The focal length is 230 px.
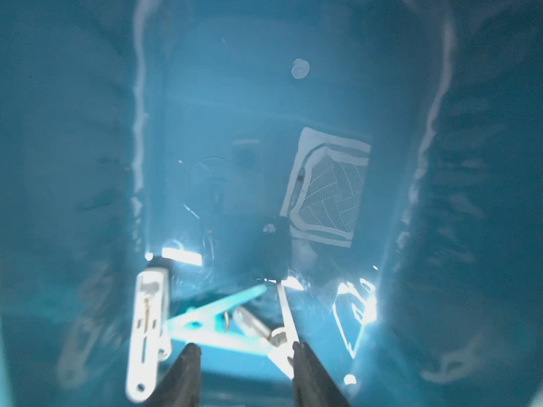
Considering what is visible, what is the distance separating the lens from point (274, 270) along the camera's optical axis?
128 millimetres

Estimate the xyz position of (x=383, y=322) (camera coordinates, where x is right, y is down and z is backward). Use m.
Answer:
(0.064, 0.064, -0.138)

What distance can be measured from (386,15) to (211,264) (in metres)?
0.14

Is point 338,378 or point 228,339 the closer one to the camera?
point 228,339

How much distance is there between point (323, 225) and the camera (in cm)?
12.6

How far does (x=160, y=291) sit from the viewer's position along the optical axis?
11.0 cm

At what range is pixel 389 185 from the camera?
12.5 centimetres

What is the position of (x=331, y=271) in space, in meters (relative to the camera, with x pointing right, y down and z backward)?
(0.033, 0.036, -0.133)

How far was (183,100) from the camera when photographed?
4.13 inches

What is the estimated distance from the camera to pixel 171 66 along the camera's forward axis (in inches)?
3.97

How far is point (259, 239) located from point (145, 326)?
7.0 centimetres

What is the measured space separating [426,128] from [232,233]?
10.7cm

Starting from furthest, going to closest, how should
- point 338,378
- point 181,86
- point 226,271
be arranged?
point 338,378
point 226,271
point 181,86

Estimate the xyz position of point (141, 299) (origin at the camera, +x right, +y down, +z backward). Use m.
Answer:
(-0.066, 0.045, -0.108)

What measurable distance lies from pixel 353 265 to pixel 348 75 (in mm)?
91

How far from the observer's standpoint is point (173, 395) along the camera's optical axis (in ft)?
0.20

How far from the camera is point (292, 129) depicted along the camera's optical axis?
11.4 cm

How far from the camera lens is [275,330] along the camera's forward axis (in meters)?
0.13

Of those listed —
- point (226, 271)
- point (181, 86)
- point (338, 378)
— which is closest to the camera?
point (181, 86)

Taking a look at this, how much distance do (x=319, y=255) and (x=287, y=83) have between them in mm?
83

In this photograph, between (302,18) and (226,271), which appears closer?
(302,18)

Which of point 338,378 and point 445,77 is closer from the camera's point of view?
point 445,77

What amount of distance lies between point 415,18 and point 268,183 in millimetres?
92
